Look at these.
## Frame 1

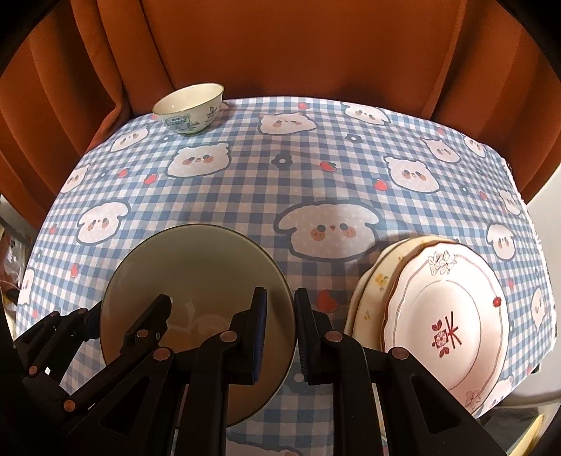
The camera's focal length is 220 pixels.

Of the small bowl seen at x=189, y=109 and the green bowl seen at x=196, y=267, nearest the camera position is the green bowl.
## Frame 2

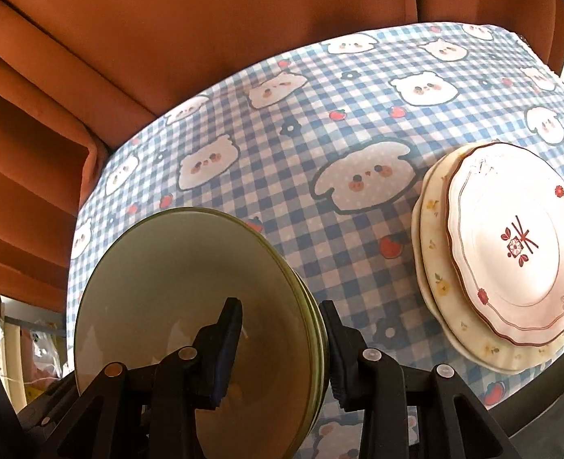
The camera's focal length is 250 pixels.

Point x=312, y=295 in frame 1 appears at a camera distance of 8 in.
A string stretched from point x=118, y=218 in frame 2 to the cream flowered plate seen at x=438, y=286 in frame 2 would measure 18 in.
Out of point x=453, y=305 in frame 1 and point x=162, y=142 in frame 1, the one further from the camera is point x=162, y=142 in frame 1.
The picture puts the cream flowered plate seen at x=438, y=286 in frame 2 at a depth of 6 in.
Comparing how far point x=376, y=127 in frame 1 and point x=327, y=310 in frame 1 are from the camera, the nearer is point x=327, y=310 in frame 1.
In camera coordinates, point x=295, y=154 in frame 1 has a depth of 12 in.
